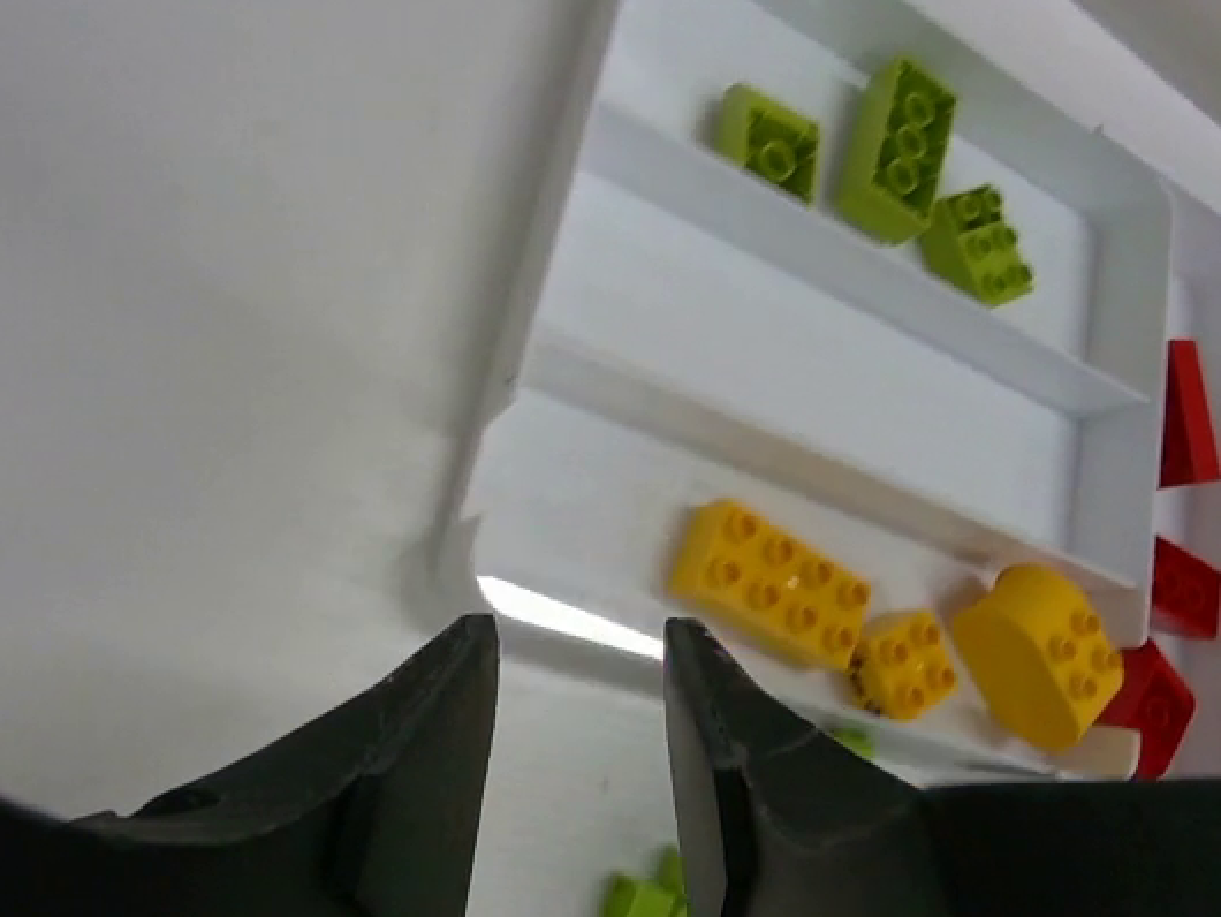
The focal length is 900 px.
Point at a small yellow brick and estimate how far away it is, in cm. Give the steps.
Pixel: (742, 570)
Edge pixels: (684, 537), (855, 633)
Size in the image = sqrt((855 - 684)^2 + (633 - 537)^2) = 196 px
Physical size ≈ 6.4 cm
Distance = focal length * physical size / size in the image = 900 * 6.4 / 196 = 29.4 cm
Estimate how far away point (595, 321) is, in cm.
29.4
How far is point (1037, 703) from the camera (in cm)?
32.4
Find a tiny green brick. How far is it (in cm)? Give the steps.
Pixel: (968, 247)
Edge pixels: (949, 195), (993, 304)
Size in the image = sqrt((993 - 949)^2 + (304 - 195)^2) = 118 px
Physical size ≈ 4.5 cm
Distance = focal length * physical size / size in the image = 900 * 4.5 / 118 = 34.3 cm
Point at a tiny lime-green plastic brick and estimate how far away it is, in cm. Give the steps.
Pixel: (763, 134)
Edge pixels: (720, 112), (816, 166)
Size in the image = sqrt((816 - 720)^2 + (166 - 112)^2) = 110 px
Physical size ≈ 3.9 cm
Distance = focal length * physical size / size in the image = 900 * 3.9 / 110 = 31.9 cm
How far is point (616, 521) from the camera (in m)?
0.29
